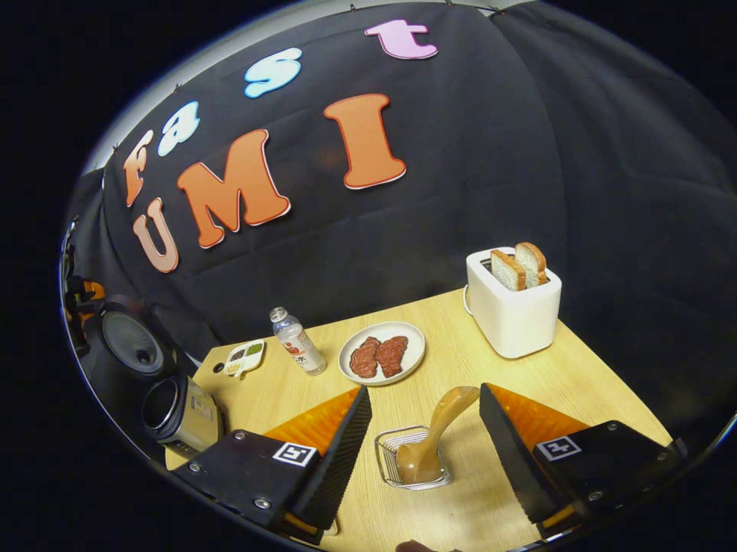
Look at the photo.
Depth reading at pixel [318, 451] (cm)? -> Around 7.2 centimeters.
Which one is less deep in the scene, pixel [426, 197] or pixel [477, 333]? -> Pixel [477, 333].
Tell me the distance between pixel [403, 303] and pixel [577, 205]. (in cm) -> Around 65.3 centimeters.
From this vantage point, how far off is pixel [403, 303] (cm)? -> Around 72.6 centimeters.
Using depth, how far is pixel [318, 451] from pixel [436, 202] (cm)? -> Around 61.4 centimeters.
